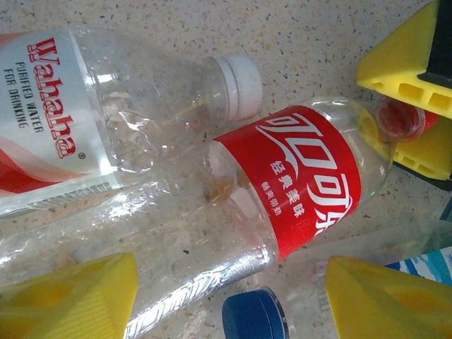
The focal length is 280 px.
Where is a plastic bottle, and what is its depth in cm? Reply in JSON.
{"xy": [102, 106], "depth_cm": 9.2}
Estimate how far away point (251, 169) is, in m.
0.110
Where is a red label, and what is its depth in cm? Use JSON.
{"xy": [297, 160], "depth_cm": 11.2}
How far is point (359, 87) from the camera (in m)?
0.201
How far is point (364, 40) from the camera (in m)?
0.206
